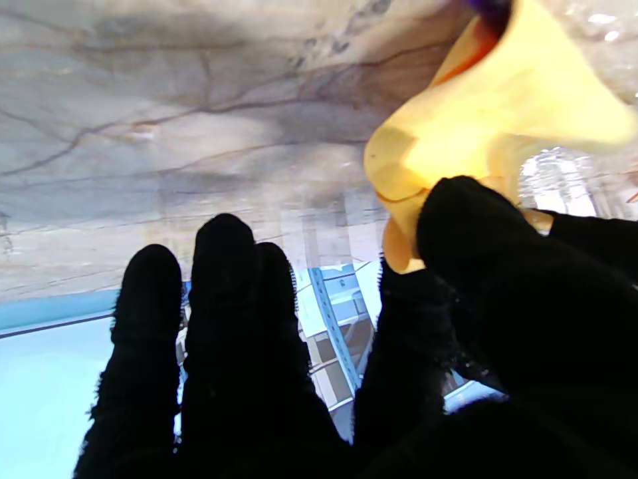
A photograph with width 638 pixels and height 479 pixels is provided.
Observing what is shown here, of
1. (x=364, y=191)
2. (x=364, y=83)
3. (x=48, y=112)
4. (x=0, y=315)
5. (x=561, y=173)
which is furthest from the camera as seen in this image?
(x=0, y=315)

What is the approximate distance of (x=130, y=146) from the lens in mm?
107

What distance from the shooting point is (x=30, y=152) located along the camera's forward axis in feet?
0.321

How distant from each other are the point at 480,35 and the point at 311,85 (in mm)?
42

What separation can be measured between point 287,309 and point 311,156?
0.065 m

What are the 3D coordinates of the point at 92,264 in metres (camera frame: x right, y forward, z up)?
(-0.154, 0.232, -0.017)

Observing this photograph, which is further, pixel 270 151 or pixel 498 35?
pixel 270 151

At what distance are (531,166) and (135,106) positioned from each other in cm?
22.2

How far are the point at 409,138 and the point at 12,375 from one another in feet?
1.195

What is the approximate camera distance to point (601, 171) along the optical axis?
277 mm

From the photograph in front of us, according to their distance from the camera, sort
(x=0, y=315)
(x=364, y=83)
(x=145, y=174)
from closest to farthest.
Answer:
(x=364, y=83)
(x=145, y=174)
(x=0, y=315)

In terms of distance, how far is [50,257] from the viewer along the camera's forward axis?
200 mm

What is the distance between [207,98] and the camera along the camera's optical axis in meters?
0.095

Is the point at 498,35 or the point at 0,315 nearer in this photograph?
the point at 498,35

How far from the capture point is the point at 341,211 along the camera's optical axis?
23.6 centimetres

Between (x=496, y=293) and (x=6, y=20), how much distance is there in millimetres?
100

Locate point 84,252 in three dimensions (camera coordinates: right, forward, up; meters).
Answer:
(-0.139, 0.202, -0.008)

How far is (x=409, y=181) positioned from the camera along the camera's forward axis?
0.343ft

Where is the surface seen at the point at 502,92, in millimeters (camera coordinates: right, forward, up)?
(48, 99, 39)

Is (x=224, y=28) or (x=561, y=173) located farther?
(x=561, y=173)

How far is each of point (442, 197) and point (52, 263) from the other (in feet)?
0.768

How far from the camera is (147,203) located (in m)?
0.154

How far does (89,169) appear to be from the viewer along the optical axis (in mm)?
115
